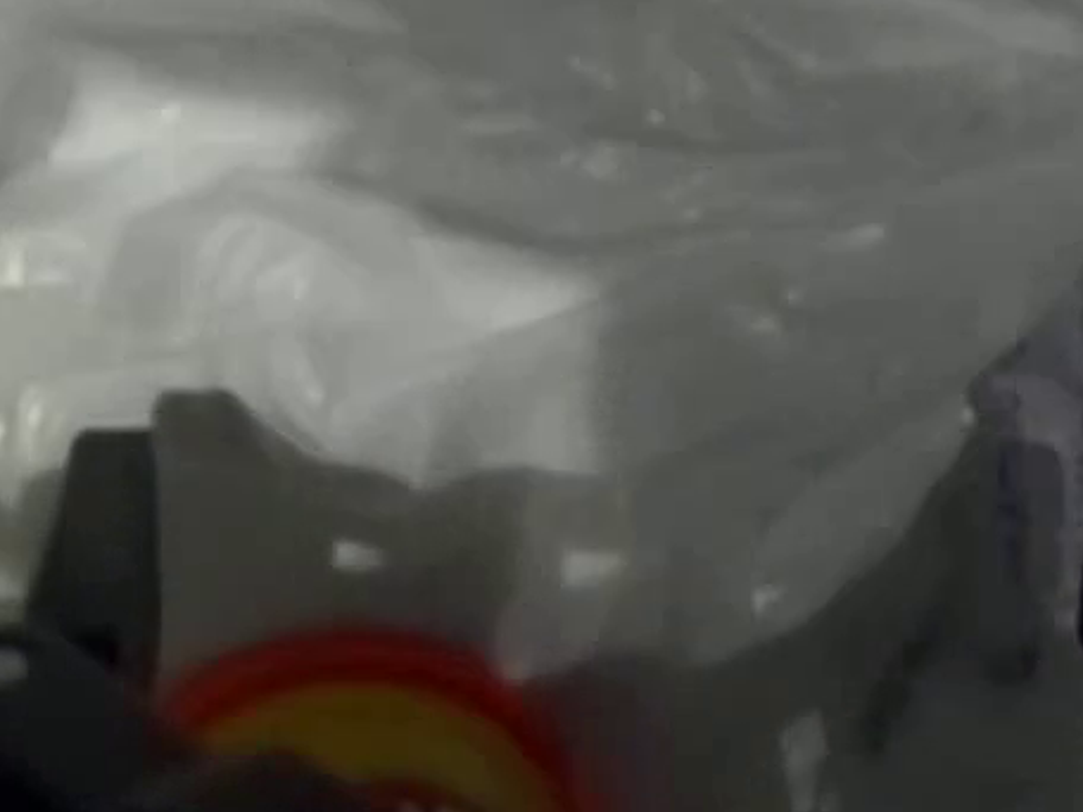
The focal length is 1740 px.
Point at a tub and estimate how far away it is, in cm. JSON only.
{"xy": [390, 739], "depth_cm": 16.4}
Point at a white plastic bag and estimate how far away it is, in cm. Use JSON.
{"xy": [295, 79], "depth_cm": 16.4}
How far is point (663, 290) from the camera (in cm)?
17.1
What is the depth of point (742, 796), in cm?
18.5
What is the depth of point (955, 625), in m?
0.182
